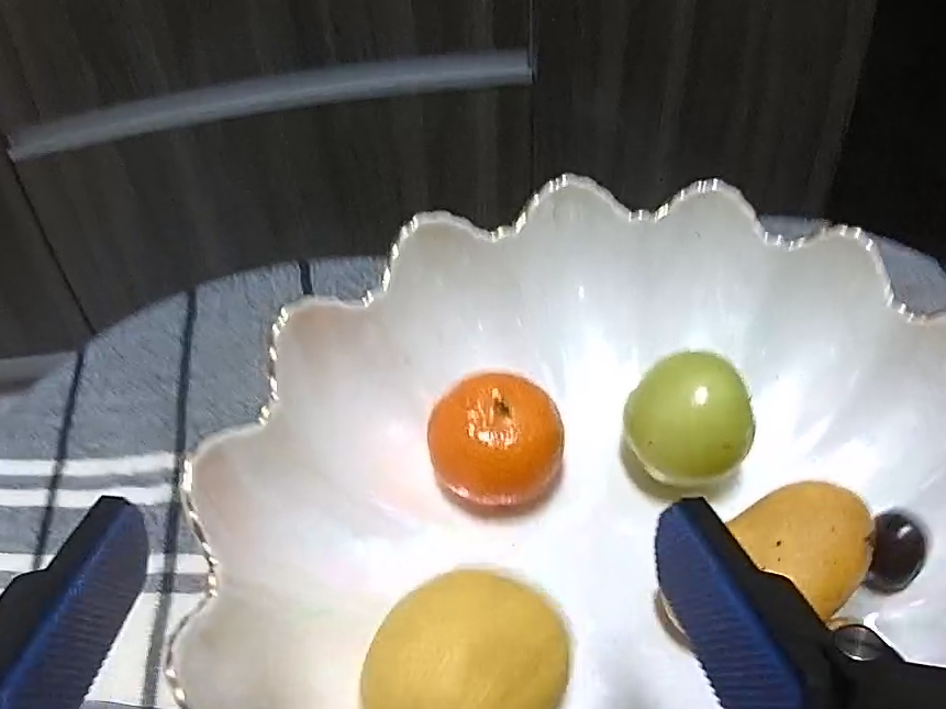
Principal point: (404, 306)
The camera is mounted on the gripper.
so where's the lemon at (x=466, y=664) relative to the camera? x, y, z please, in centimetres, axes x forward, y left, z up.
(15.5, -1.6, -8.8)

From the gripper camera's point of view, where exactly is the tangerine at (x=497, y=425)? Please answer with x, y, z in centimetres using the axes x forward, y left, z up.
(21.9, -3.1, -3.6)

